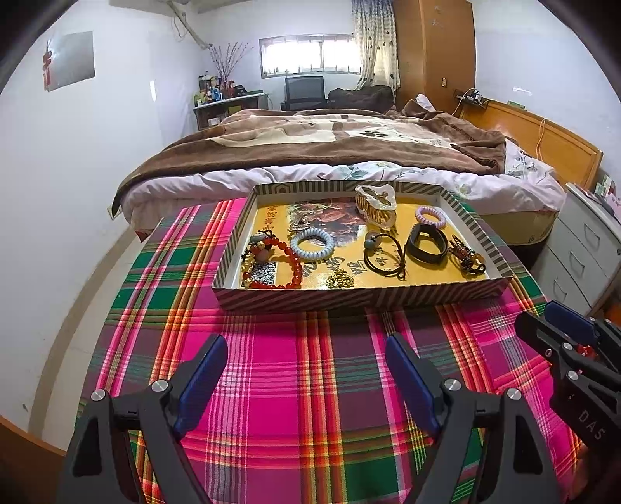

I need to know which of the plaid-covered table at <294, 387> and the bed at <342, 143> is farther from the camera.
The bed.

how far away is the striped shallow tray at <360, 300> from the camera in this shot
About 21.2 cm.

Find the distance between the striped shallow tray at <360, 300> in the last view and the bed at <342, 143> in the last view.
About 79.6 cm.

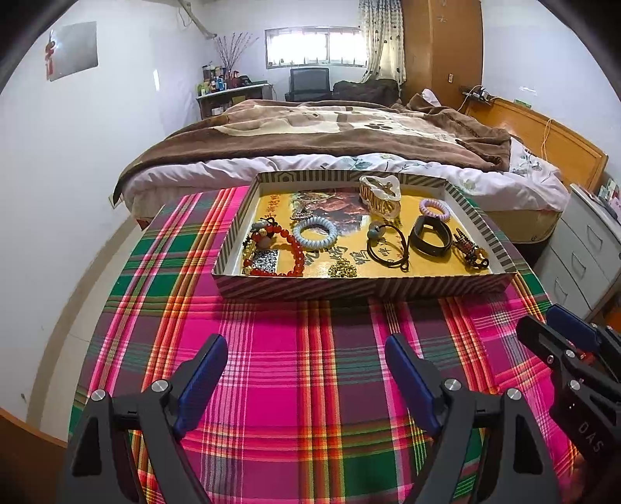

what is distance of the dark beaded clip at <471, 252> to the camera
About 23.8 cm.

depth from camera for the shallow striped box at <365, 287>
About 20.4 cm.

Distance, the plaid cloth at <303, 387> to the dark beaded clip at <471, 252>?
About 24.0 cm.

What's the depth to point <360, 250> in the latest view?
About 26.4 cm.

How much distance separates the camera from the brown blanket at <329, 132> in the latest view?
About 82.2 cm.

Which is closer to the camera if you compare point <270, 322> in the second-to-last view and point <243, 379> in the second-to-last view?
Point <243, 379> in the second-to-last view.

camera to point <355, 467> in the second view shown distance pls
About 12.0 cm.

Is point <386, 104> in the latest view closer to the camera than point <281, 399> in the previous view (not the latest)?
No.

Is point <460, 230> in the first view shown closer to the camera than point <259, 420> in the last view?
No.

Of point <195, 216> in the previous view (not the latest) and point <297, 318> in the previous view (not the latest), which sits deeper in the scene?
Point <195, 216> in the previous view (not the latest).

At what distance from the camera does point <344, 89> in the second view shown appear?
About 186.0 cm.

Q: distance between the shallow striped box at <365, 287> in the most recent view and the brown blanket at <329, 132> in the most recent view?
About 83.4 cm.

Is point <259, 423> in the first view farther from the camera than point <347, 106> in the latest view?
No.

